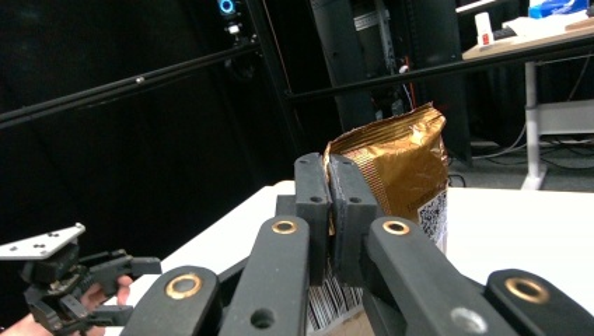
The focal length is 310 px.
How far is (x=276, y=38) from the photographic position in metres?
1.572

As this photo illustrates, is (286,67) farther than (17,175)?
Yes

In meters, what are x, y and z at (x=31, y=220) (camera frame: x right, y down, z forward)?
(-0.899, 0.180, 1.026)

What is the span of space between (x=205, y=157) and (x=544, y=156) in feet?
6.046

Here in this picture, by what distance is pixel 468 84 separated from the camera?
6.352ft

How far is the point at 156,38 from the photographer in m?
1.259

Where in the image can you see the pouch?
(405,164)

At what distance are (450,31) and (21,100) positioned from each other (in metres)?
1.722

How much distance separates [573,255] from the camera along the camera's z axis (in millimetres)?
333

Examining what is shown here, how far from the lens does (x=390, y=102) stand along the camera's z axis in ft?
6.503

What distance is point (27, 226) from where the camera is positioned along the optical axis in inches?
40.12

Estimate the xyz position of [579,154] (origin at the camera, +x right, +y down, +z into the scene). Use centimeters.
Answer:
(150.9, -6.9, 161.4)

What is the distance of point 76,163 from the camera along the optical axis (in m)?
1.098

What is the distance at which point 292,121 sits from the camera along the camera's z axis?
65.74 inches

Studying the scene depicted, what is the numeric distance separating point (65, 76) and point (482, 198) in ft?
4.291

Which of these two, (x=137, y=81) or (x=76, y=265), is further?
(x=137, y=81)

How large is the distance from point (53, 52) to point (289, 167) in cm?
115.6

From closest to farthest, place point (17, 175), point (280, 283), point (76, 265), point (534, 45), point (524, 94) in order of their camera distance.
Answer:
point (280, 283) → point (76, 265) → point (534, 45) → point (17, 175) → point (524, 94)
